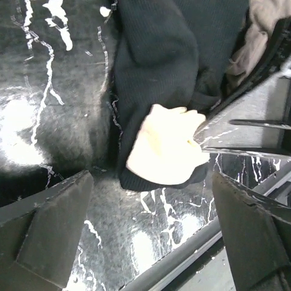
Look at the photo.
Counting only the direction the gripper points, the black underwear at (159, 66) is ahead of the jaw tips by 58 mm.
